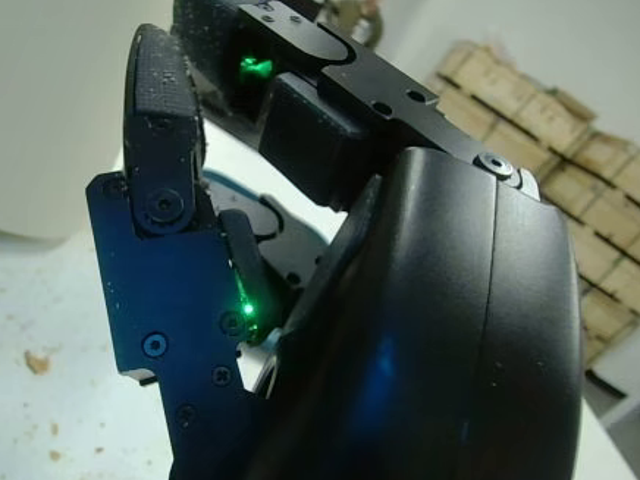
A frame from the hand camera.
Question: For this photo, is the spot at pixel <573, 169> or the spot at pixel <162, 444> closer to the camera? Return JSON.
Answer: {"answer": "spot at pixel <162, 444>"}

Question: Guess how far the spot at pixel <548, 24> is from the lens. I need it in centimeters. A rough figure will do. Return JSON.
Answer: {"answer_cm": 336}

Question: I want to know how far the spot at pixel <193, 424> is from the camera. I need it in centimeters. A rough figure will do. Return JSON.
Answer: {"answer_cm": 7}

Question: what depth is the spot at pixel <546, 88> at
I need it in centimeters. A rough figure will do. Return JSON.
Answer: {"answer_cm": 336}

